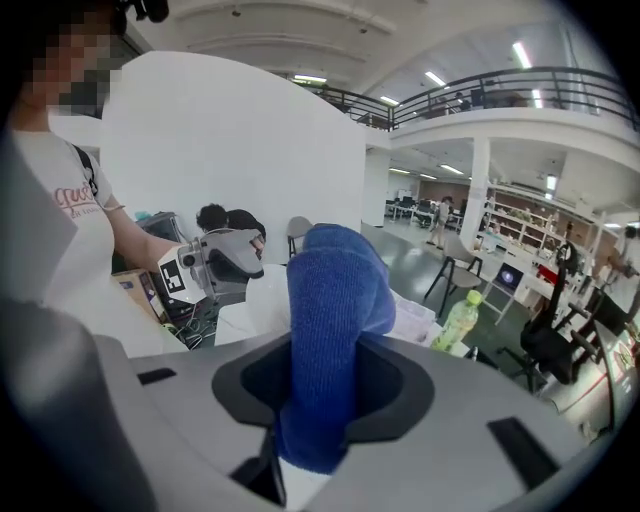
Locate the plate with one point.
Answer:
[250, 306]

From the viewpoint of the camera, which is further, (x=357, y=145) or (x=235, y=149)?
(x=357, y=145)

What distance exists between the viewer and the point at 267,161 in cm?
154.0

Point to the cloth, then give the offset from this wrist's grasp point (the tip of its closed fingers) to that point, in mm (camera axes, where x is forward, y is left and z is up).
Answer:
[329,329], offset (-30, -10, 14)

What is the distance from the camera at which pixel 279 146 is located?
1.520 metres

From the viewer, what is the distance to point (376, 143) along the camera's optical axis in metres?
3.182

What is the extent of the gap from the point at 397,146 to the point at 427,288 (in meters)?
3.458

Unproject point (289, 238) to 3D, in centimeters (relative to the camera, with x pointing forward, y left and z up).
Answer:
(173.2, 39.8, 21.0)

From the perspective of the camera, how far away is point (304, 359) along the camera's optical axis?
7.6 cm

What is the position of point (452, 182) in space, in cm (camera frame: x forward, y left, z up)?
(490.4, -553.7, 317.6)

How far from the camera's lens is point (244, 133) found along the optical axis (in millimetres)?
1305

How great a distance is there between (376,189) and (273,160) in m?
4.125

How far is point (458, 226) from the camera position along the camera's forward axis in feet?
16.992

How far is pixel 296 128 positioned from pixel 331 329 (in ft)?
7.089

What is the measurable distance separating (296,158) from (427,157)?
4344 millimetres

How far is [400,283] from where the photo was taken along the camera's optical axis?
1931mm

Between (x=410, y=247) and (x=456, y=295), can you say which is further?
(x=410, y=247)

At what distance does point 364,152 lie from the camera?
189.4 centimetres
